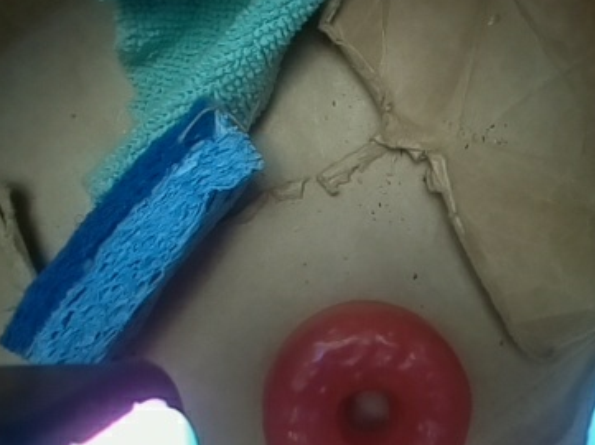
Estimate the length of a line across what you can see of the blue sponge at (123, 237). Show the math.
Physical size ≈ 2.2 cm
Edge pixels: (93, 212), (169, 275)
Size in pixels = √((169 - 93)² + (275 - 212)²) = 99 px
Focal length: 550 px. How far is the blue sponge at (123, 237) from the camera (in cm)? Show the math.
Distance = focal length · physical size / size in pixels = 550 · 2.2 / 99 = 12.2 cm
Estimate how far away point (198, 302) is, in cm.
15.3
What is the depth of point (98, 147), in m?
0.148
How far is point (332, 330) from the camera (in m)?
0.137
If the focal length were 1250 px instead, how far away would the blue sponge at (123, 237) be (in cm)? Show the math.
Distance = focal length · physical size / size in pixels = 1250 · 2.2 / 99 = 27.8 cm
